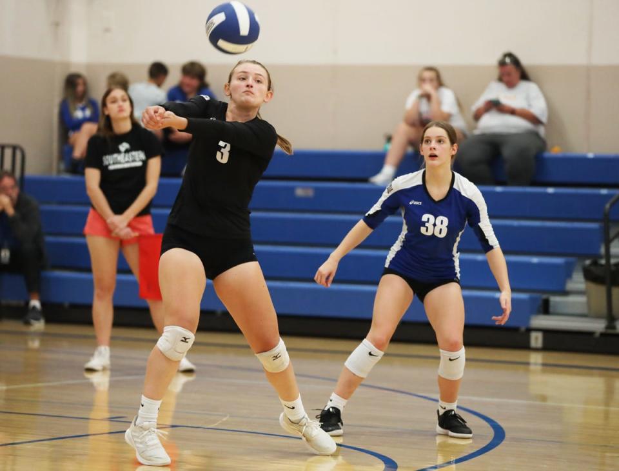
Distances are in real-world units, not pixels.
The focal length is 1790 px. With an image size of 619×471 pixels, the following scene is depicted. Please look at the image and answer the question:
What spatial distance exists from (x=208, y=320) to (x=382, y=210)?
8321mm

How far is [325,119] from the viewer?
2096 cm

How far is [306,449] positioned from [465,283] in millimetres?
8347

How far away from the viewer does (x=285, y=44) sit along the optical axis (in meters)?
21.1

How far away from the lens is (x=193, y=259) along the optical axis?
7.38 metres

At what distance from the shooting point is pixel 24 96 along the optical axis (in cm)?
2132

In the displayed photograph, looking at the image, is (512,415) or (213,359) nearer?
(512,415)

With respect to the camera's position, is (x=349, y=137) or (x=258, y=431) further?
(x=349, y=137)

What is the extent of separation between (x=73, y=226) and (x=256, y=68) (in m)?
11.8

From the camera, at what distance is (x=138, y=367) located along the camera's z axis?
12.9 meters

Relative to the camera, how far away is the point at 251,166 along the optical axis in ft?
25.1

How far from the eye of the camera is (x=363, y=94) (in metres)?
20.6

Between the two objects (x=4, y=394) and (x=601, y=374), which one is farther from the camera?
(x=601, y=374)

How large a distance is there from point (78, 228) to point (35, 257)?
58.9 inches

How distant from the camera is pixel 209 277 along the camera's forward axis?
7827 millimetres

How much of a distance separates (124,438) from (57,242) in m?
10.7

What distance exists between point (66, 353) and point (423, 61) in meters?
7.57

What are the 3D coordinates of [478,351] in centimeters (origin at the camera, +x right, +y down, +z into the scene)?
(144, 99, 1518)

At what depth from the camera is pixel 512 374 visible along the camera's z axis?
42.6 feet

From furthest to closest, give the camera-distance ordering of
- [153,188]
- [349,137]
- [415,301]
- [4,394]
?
[349,137] → [415,301] → [153,188] → [4,394]

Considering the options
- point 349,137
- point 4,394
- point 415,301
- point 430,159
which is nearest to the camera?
point 430,159

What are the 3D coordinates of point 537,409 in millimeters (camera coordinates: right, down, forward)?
(1338, 1020, 10486)

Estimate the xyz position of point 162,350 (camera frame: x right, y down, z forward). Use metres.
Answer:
(-0.59, 0.47, 7.23)
